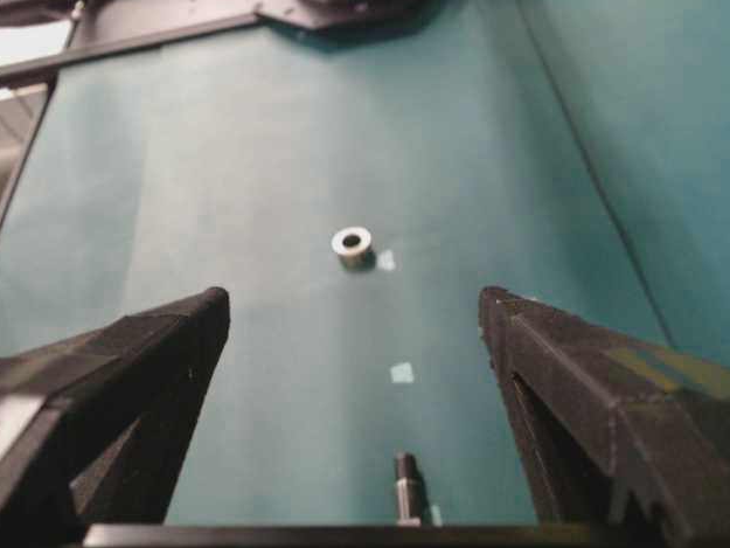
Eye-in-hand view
Quick sanity check: the spot at pixel x=554, y=73 more than 1000 millimetres out from the camera? Return a boolean. -> False
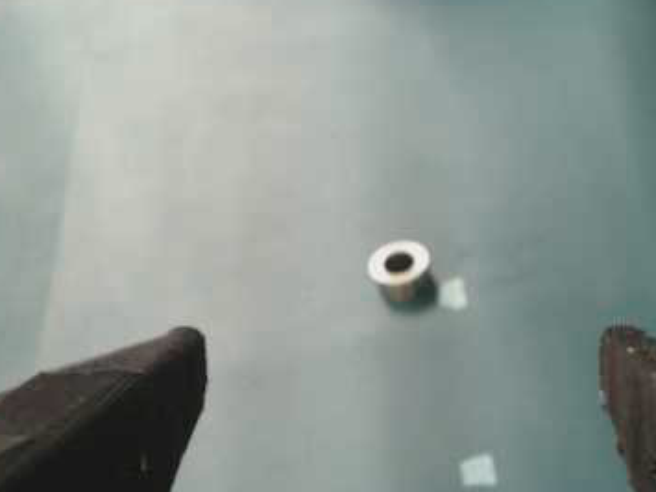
Quick sanity check: the spot at pixel x=39, y=394 more than 180 millimetres out from the camera? Return a boolean. -> False
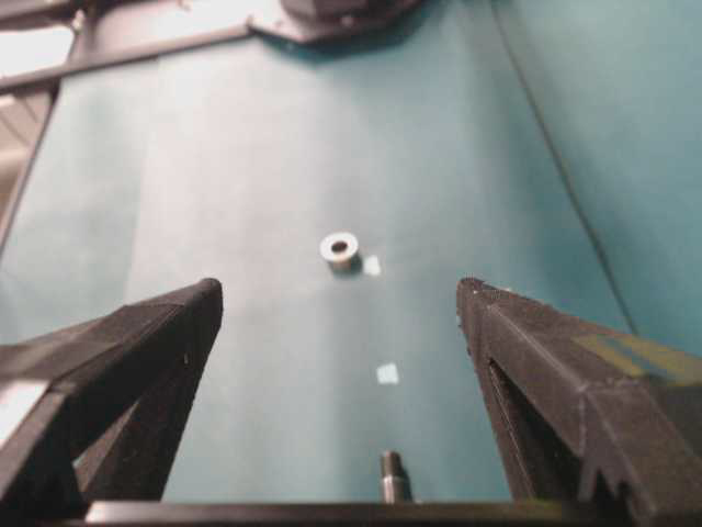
Quick sanity check: the spot at pixel x=26, y=467 more than 150 millimetres out from the camera? Return a boolean. -> False
